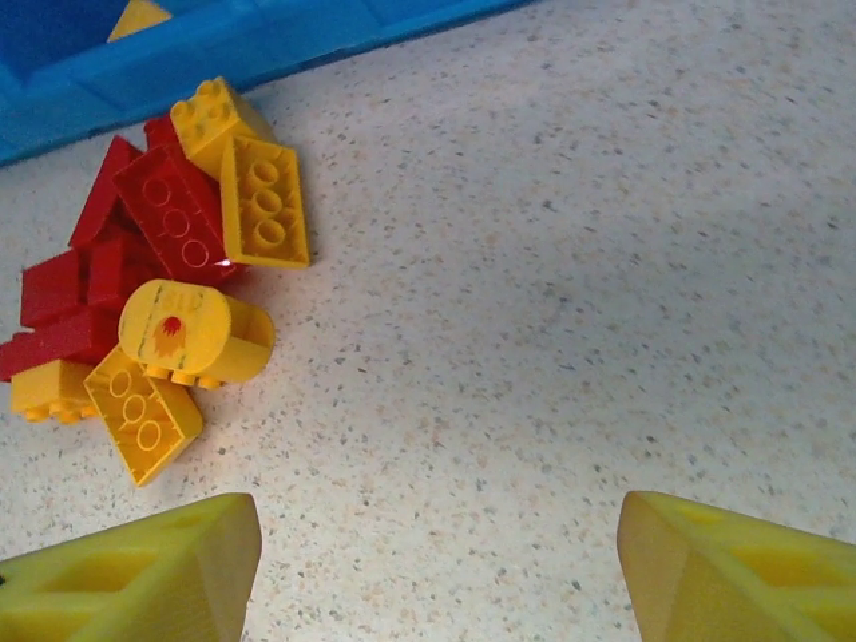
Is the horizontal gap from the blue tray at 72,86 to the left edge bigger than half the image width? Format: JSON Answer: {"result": "no"}
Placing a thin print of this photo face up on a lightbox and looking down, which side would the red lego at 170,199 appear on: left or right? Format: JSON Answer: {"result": "left"}
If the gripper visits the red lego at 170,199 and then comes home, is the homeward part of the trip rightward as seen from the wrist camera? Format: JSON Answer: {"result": "yes"}
